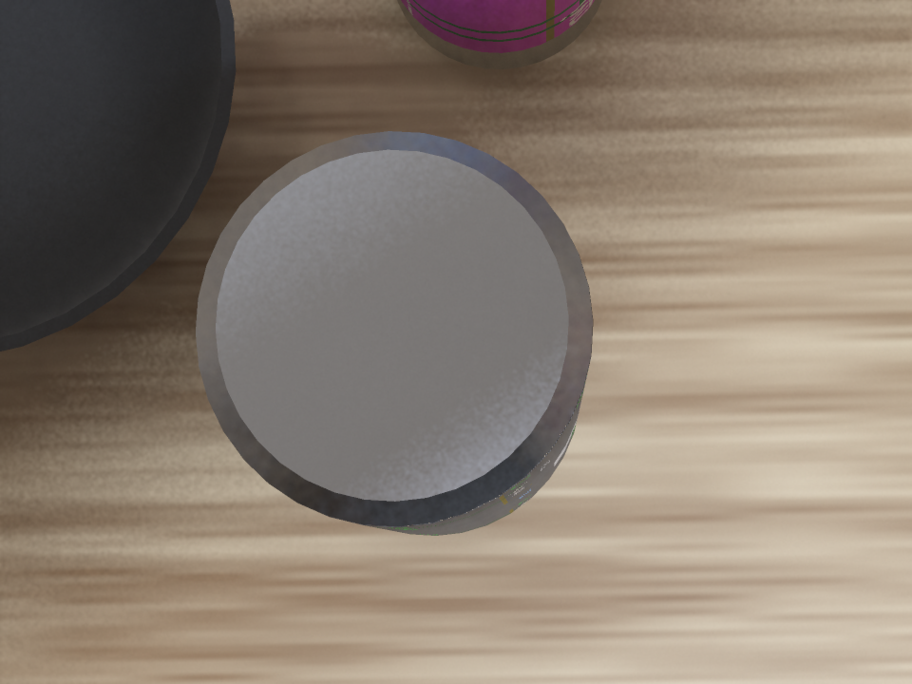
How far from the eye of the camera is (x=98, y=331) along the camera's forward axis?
0.447 metres

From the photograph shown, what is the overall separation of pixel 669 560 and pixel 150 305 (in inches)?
5.14

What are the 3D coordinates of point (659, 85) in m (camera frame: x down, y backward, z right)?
(-0.058, -0.447, 0.046)

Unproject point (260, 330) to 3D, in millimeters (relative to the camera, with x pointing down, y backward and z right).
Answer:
(-2, -321, -32)

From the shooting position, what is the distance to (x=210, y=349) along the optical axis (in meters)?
0.323

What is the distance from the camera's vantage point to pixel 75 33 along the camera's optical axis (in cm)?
45.0

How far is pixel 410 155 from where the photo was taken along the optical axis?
1.061 ft

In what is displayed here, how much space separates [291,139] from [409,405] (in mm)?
146

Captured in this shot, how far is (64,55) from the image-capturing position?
0.450 metres

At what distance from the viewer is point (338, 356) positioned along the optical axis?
1.051 ft

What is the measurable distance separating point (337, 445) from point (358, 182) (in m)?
0.043

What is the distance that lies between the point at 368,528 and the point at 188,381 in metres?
0.053

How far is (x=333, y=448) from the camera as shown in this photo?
31.9 centimetres

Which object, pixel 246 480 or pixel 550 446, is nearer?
pixel 550 446

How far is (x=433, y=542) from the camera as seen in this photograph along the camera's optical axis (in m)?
0.438

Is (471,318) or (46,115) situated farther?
(46,115)
